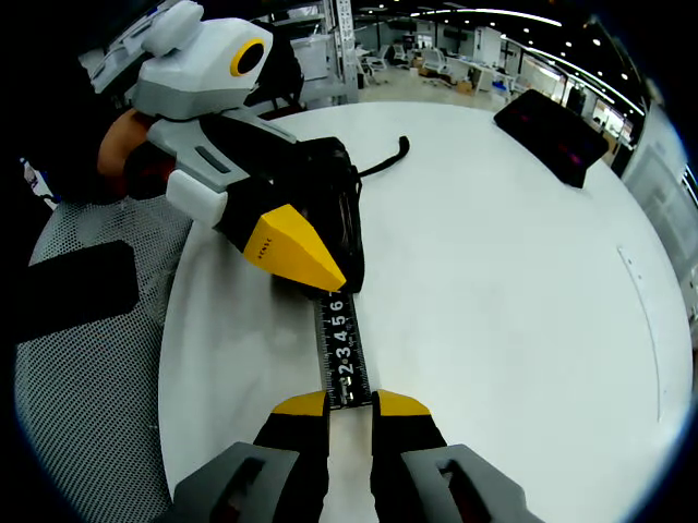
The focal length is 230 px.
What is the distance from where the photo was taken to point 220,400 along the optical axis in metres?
0.126

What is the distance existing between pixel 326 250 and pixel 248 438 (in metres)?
0.132

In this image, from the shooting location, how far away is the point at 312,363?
0.456 ft

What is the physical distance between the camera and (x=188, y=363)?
0.458 ft

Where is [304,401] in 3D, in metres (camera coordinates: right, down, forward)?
(-0.020, 0.053, 0.087)

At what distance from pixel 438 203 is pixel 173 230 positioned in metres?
0.303

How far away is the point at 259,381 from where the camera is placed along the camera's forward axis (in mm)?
133

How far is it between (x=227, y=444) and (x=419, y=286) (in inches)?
7.03

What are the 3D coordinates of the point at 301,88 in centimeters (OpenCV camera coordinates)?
(-21.4, -79.9, 72.0)

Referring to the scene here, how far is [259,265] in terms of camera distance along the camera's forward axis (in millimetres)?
111

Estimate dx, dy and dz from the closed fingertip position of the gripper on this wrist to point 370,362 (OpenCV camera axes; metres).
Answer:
(0.007, -0.009, 0.012)

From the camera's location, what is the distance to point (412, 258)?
17.3 centimetres

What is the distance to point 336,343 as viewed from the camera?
0.400 ft

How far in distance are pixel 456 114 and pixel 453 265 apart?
1.236 ft

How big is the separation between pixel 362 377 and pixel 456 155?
0.285 meters

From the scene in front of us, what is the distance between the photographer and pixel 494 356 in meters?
0.130

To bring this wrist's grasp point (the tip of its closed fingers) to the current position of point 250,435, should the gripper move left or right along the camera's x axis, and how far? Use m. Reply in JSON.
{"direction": "left", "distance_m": 0.070}

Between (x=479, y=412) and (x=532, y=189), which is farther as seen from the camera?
(x=532, y=189)

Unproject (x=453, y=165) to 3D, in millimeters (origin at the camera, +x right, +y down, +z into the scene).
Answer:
(122, -136, 237)

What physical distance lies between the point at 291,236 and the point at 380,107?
411 mm

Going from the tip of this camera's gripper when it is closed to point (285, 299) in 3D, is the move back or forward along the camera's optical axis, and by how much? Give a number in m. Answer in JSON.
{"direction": "forward", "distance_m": 0.038}

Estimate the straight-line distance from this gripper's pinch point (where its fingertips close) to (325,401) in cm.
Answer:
3.8

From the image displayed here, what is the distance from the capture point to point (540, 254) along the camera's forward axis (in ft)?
0.547

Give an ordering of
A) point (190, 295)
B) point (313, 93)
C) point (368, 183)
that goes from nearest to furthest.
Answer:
point (190, 295) → point (368, 183) → point (313, 93)

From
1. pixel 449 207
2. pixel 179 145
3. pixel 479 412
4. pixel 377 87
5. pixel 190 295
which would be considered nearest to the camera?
pixel 179 145

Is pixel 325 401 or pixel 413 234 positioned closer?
pixel 325 401

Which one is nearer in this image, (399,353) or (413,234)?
(399,353)
